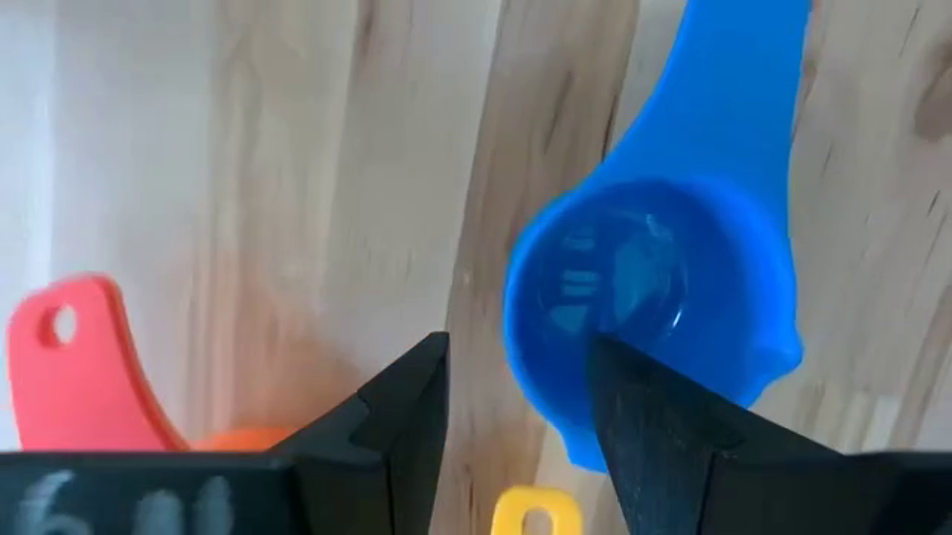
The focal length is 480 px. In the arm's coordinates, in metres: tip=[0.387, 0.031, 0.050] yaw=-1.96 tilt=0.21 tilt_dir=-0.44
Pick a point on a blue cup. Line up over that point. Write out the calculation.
Blue cup: at (646, 303)
Where the gripper would land: (506, 303)
Error right in the image: about 0.045 m
Error up in the image: about 0.002 m
Image right, in the arm's axes = (cos(yaw), sin(yaw)) = (cos(-1.96), sin(-1.96)) = (-0.379, -0.925)
Image up, in the arm's axes = (-sin(yaw), cos(yaw)) = (0.925, -0.379)
Move = error right * image right + error up * image up = 0.045 * (-0.379, -0.925) + 0.002 * (0.925, -0.379) = (-0.015, -0.042) m
New position = tip + move = (0.387, 0.031) + (-0.015, -0.042) = (0.372, -0.011) m
Distance to move = sqrt((-0.015)^2 + (-0.042)^2) = 0.045 m
Lined up to begin with (within 0.02 m)? 0.045 >= 0.02, so no
